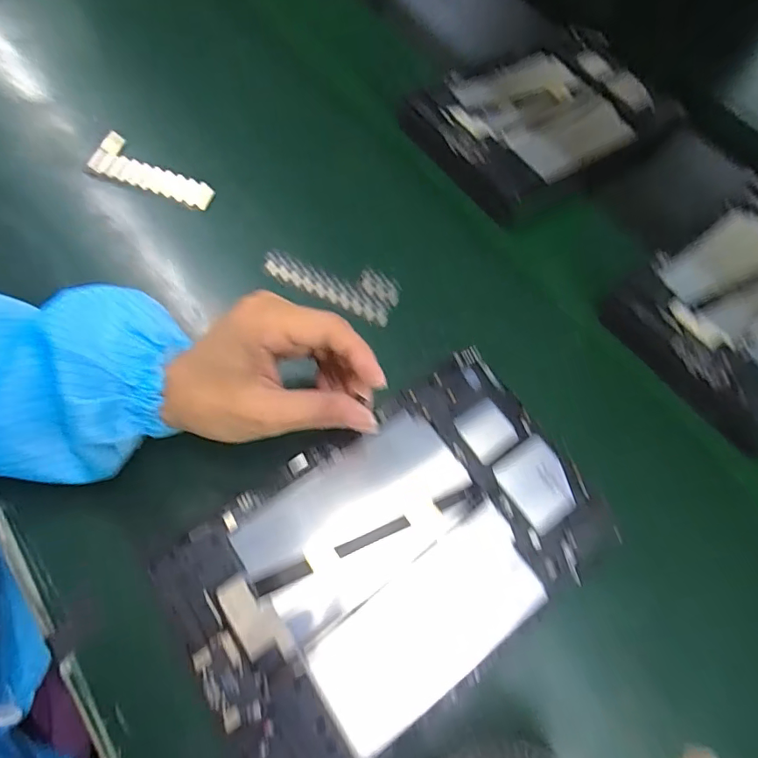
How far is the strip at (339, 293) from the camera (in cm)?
36.5
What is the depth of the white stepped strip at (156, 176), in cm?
39.4
